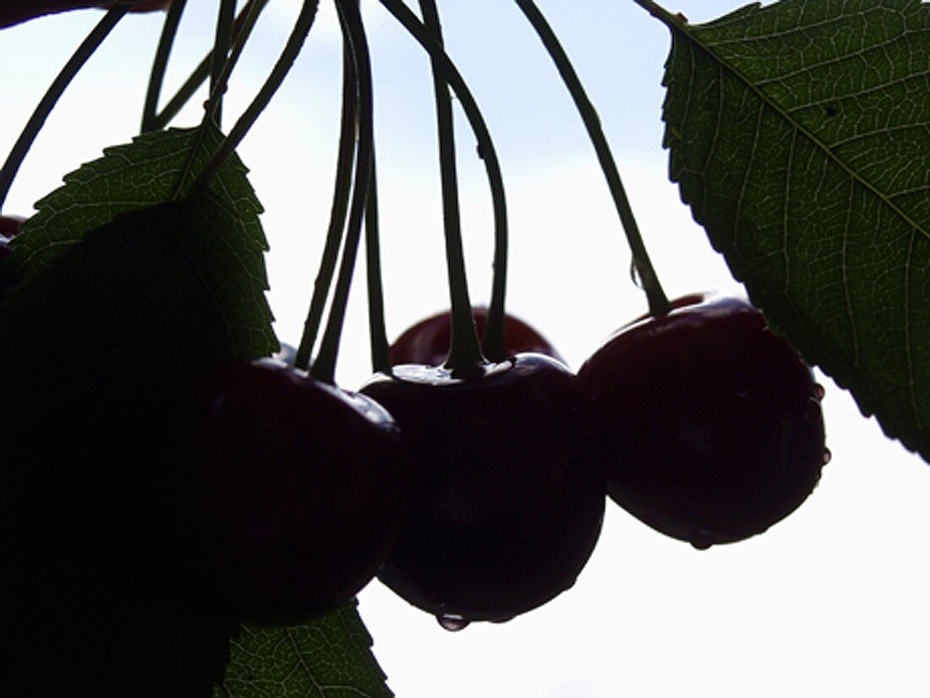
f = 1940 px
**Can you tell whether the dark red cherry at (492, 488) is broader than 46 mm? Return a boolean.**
false

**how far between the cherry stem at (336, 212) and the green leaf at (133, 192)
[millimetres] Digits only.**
21

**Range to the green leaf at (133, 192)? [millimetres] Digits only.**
177

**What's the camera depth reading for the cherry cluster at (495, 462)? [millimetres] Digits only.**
164

